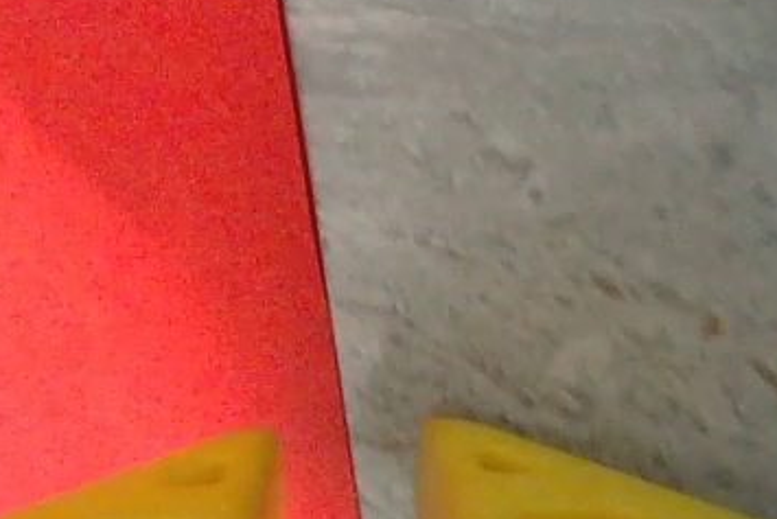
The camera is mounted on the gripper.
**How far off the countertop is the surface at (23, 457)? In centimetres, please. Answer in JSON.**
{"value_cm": 0.0}

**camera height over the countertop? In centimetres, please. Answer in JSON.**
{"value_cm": 7.6}

